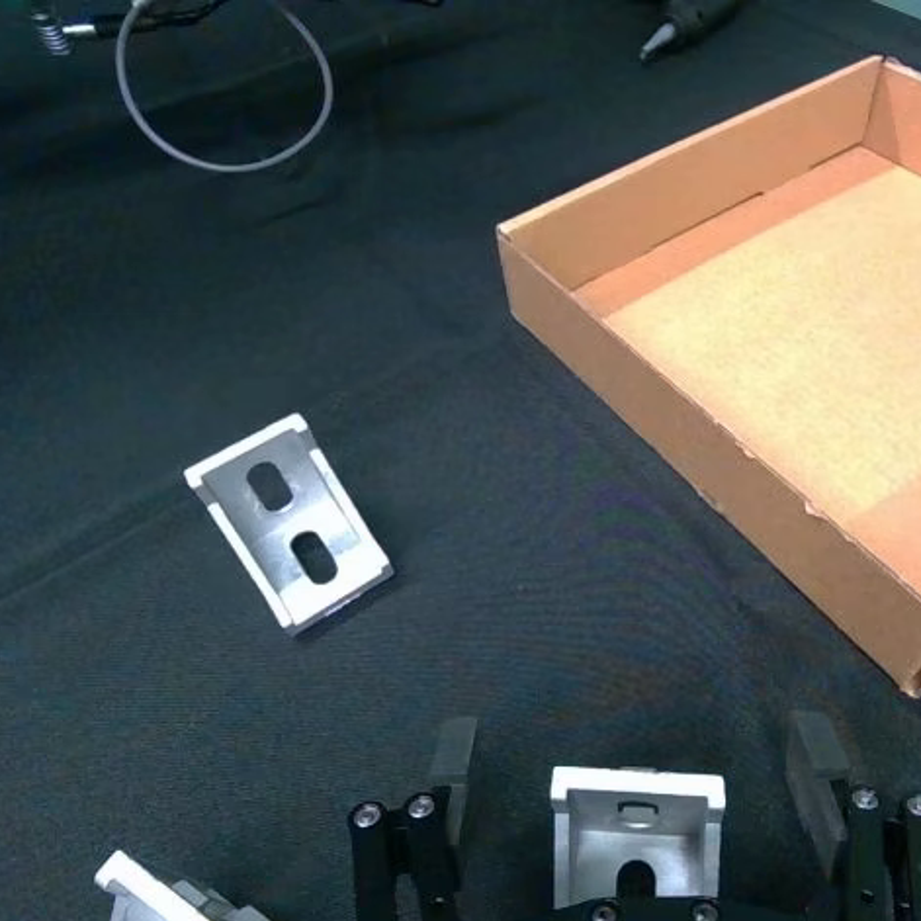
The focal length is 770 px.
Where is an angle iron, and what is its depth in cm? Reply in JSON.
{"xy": [634, 830], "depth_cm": 17.7}
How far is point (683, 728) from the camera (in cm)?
20.3
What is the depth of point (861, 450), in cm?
25.5
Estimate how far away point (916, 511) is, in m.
0.239
